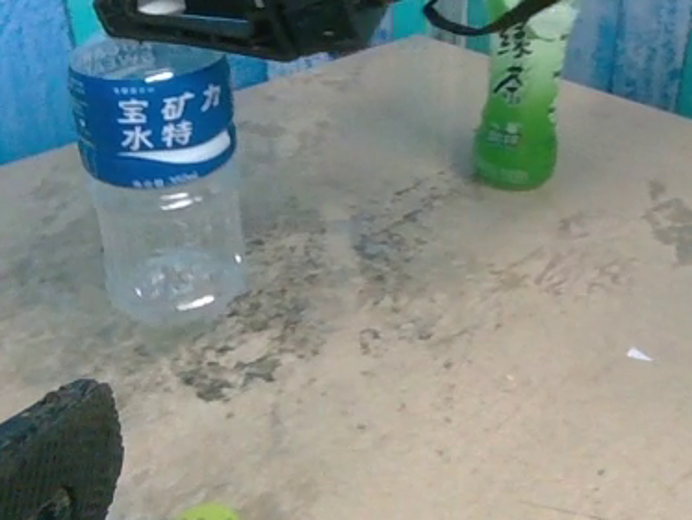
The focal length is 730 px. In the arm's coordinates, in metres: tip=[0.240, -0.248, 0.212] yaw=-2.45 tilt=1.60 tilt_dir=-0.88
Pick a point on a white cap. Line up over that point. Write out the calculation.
White cap: at (164, 0)
Spot straight below the gripper: below the picture
Gap right in the picture ≈ -0.106 m
Gap up in the picture ≈ 0.198 m
Picture right, in the arm's axes = (cos(yaw), sin(yaw)) = (cos(-2.45), sin(-2.45)) = (-0.770, -0.638)
Picture up, in the arm's axes = (-sin(yaw), cos(yaw)) = (0.638, -0.770)
Move = gap right × picture right + gap up × picture up = -0.106 × (-0.770, -0.638) + 0.198 × (0.638, -0.770) = (0.208, -0.085) m
Goal = tip + move = (0.240, -0.248) + (0.208, -0.085) = (0.448, -0.333) m
Length of the move = √(0.208² + (-0.085)²) = 0.225 m
Already lined up (within 0.02 m)? 0.225 ≥ 0.02, so no
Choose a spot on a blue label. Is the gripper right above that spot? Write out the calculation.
Blue label: at (151, 134)
Spot straight below the gripper: below the picture
Gap right in the picture ≈ -0.112 m
Gap up in the picture ≈ 0.182 m
Picture right, in the arm's axes = (cos(yaw), sin(yaw)) = (cos(-2.45), sin(-2.45)) = (-0.770, -0.638)
Picture up, in the arm's axes = (-sin(yaw), cos(yaw)) = (0.638, -0.770)
Move = gap right × picture right + gap up × picture up = -0.112 × (-0.770, -0.638) + 0.182 × (0.638, -0.770) = (0.202, -0.069) m
Goal = tip + move = (0.240, -0.248) + (0.202, -0.069) = (0.442, -0.317) m
Length of the move = √(0.202² + (-0.069)²) = 0.213 m
Lined up (within 0.02 m)? 0.213 ≥ 0.02, so no
